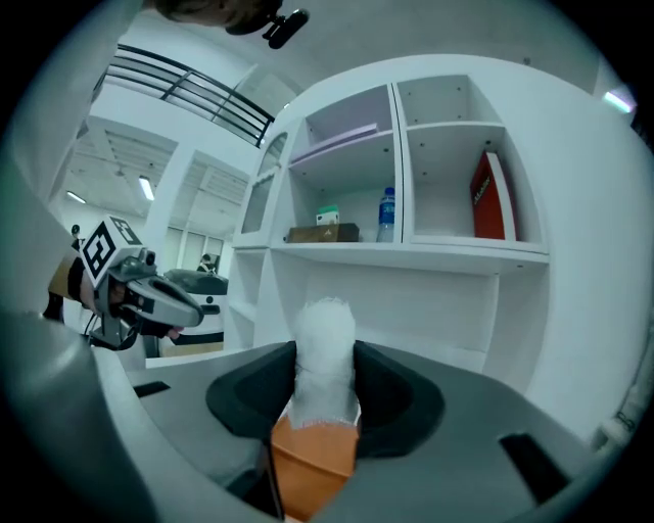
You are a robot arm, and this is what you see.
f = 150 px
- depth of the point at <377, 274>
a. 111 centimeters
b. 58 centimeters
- b. 58 centimeters
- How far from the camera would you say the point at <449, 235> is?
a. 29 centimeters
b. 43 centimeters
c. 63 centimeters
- b. 43 centimeters
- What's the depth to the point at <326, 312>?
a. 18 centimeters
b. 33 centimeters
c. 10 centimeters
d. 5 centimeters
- c. 10 centimeters
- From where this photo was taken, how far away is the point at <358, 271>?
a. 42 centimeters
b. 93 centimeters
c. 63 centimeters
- c. 63 centimeters
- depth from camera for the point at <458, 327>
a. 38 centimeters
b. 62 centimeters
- a. 38 centimeters
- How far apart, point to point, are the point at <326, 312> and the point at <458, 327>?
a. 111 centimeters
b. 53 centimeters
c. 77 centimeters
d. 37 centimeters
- b. 53 centimeters
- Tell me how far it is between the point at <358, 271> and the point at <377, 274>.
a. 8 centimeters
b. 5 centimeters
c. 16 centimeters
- a. 8 centimeters
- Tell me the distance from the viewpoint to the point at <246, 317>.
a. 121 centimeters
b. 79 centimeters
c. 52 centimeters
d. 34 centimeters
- c. 52 centimeters
